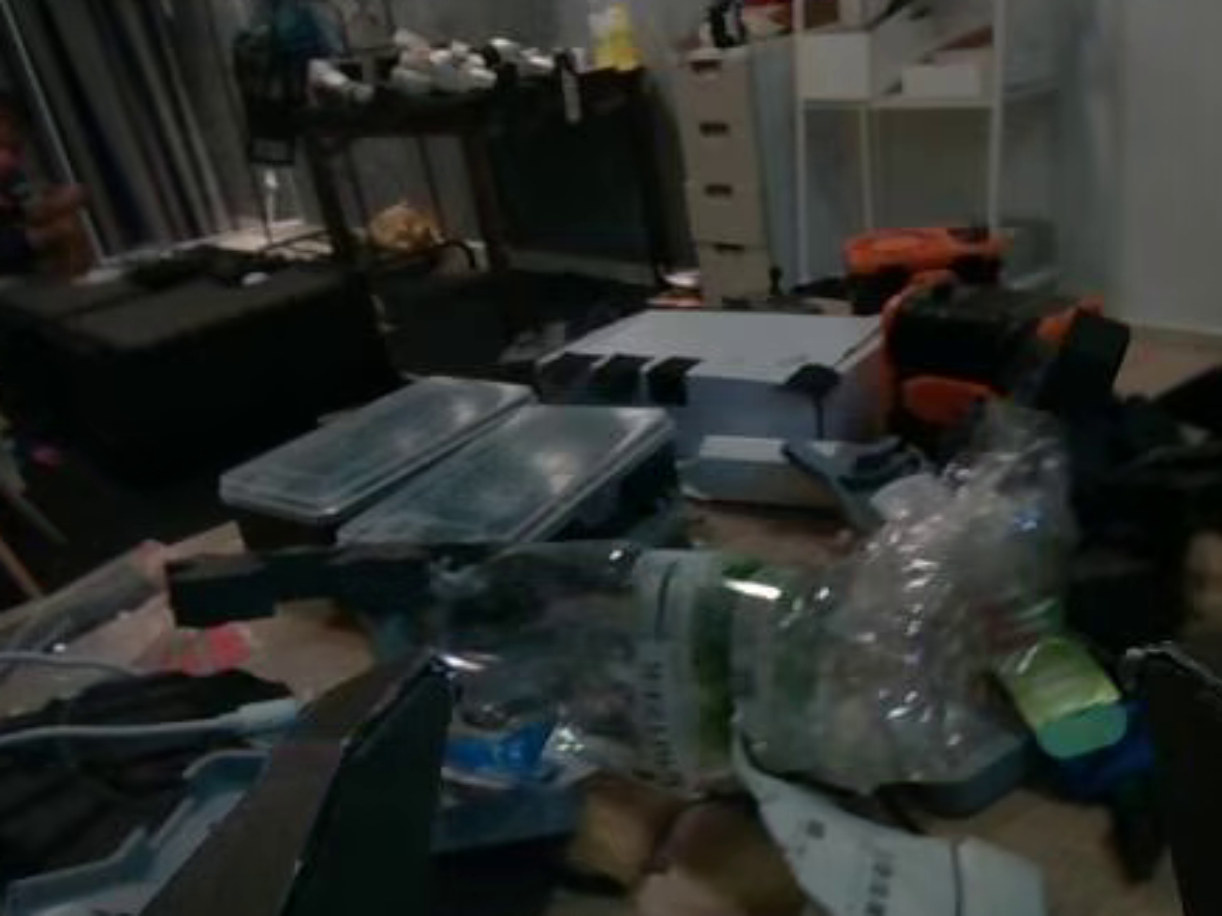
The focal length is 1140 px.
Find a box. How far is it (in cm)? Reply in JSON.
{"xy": [290, 498], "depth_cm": 53.1}
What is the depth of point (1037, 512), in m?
0.37
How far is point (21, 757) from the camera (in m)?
0.36
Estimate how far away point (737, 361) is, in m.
0.58
